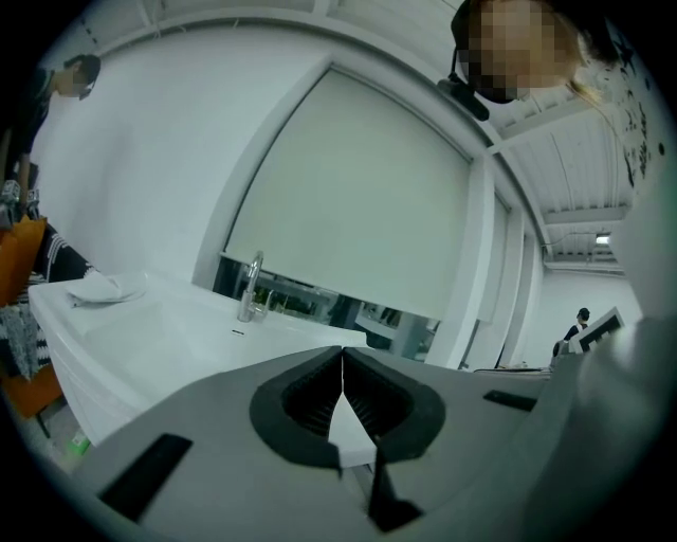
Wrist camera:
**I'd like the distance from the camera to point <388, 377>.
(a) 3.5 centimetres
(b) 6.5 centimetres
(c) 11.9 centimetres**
b

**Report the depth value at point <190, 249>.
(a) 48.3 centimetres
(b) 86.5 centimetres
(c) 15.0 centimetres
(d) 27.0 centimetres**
a

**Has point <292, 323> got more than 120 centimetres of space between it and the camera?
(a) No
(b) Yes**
a

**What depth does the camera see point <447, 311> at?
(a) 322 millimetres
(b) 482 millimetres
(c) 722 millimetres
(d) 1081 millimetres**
d

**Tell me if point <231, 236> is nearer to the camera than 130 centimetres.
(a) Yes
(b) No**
a

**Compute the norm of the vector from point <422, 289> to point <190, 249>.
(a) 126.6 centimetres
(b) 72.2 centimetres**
a

